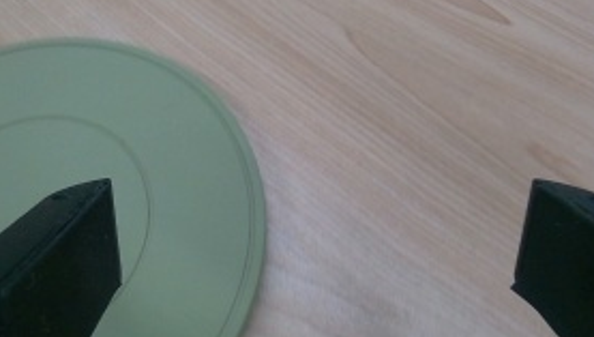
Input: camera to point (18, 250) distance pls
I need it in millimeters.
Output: about 67 millimeters
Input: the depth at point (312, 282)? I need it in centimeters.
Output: about 16.7 centimeters
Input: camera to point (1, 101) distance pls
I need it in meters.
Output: about 0.173 meters
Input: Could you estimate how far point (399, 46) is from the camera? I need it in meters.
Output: about 0.210 meters
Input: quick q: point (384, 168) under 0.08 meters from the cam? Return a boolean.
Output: false
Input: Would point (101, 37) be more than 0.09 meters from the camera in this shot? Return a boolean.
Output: true
